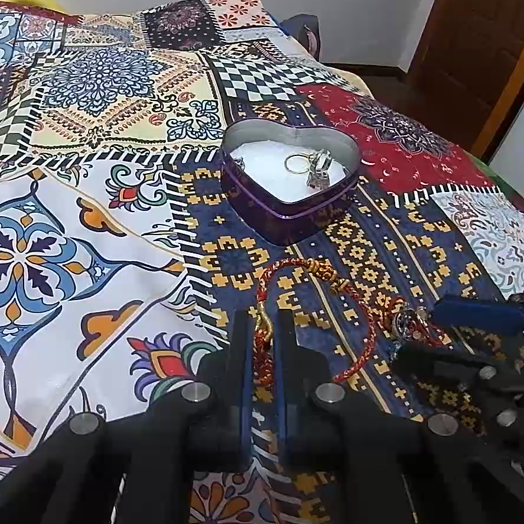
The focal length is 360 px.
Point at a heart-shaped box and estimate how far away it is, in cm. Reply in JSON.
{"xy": [279, 221], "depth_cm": 21.5}
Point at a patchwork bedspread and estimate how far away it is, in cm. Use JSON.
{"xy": [62, 258], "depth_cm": 17.1}
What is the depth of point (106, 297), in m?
0.16
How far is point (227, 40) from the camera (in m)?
0.63
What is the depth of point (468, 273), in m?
0.22
